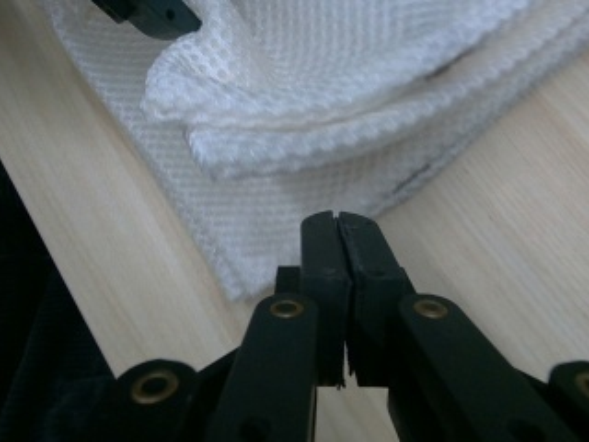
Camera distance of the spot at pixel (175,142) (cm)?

Depth: 16.3 centimeters.

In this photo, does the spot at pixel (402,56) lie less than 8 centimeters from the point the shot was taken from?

nope

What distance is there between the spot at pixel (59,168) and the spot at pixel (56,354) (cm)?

About 8.3 centimeters apart.

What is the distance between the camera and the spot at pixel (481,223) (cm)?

I'd say 14.3 centimeters.

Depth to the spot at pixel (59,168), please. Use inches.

About 6.7 inches from the camera.

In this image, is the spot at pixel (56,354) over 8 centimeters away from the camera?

yep

